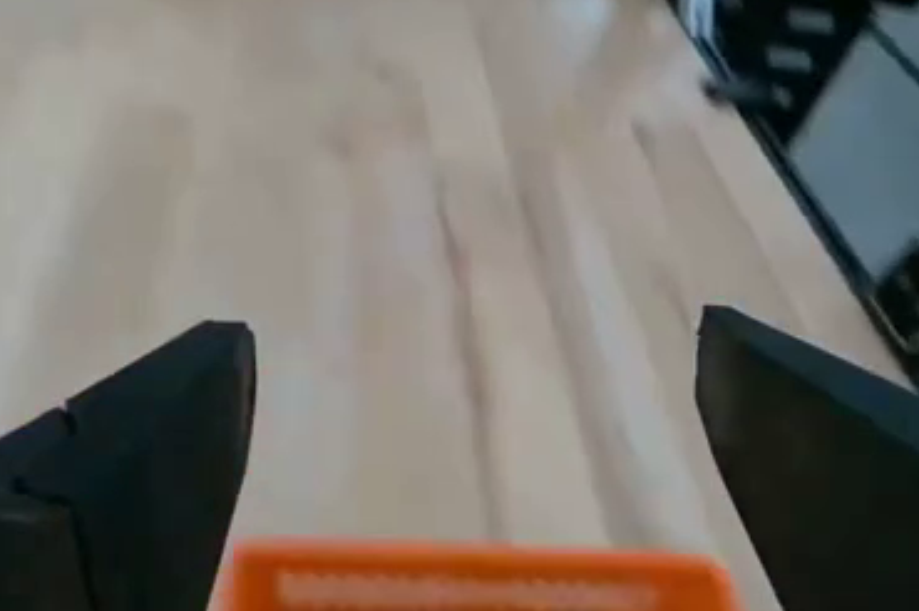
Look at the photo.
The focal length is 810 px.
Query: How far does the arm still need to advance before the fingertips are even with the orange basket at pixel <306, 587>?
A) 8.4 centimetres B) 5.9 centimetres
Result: A
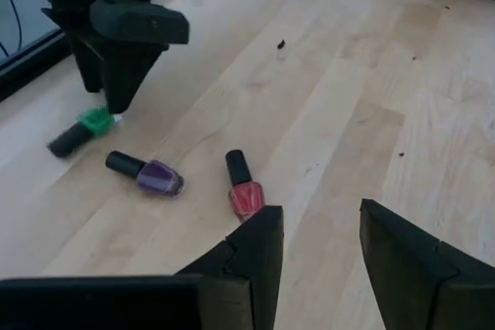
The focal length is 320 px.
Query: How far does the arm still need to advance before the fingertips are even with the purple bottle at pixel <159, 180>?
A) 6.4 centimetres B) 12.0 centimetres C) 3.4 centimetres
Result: B
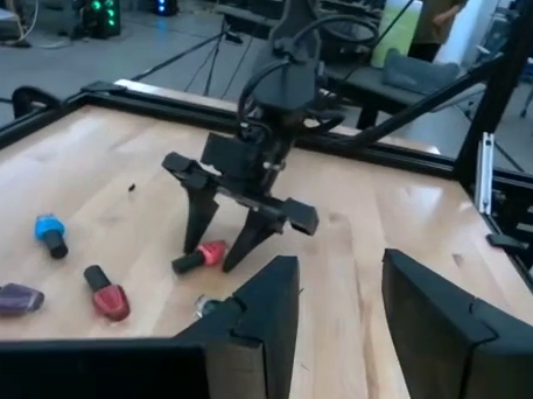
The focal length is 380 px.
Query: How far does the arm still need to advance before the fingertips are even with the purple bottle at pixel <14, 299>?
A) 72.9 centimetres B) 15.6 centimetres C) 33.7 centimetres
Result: B
